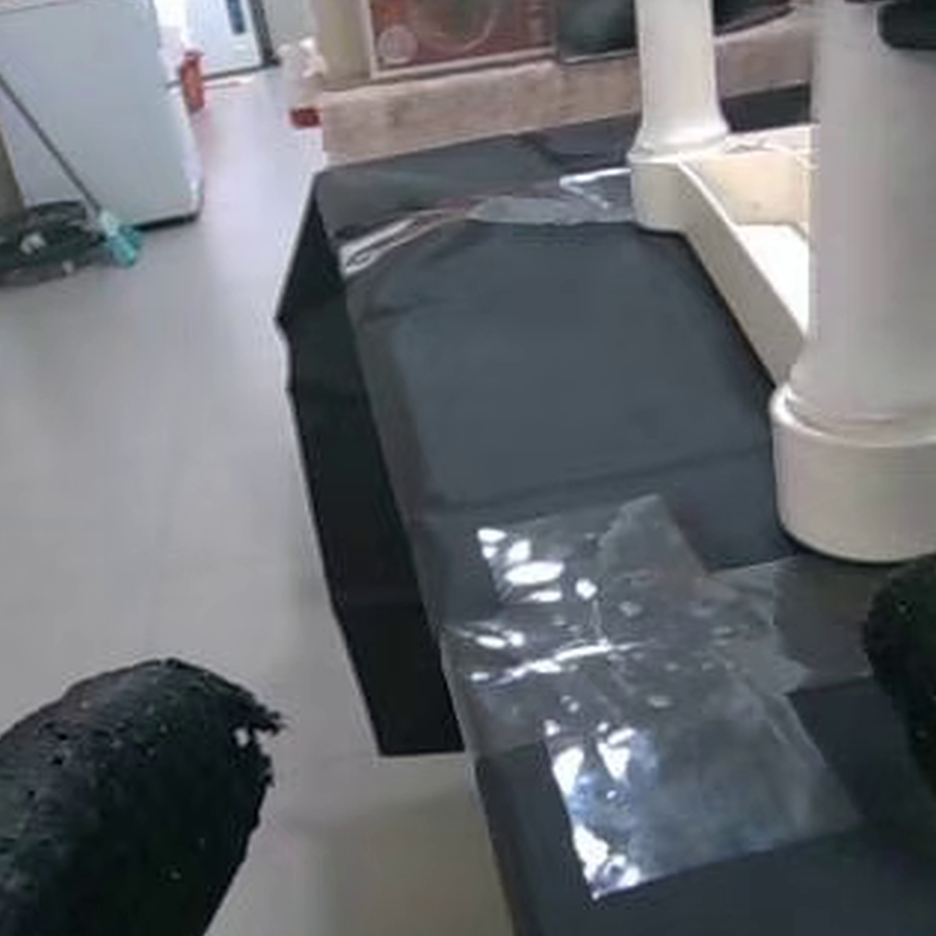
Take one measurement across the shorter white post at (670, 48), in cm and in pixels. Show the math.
Physical size ~ 3.3 cm
Endpoints: (636, 49), (711, 48)
Apparent size = sqrt((711 - 636)**2 + (49 - 48)**2) = 75 px
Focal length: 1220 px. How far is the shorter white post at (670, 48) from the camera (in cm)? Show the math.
Depth = focal length * physical size / apparent size = 1220 * 3.3 / 75 = 53.7 cm
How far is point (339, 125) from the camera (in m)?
1.119
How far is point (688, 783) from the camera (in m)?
0.253
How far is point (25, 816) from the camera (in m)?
0.072
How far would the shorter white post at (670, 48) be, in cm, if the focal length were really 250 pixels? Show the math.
Depth = focal length * physical size / apparent size = 250 * 3.3 / 75 = 11.0 cm
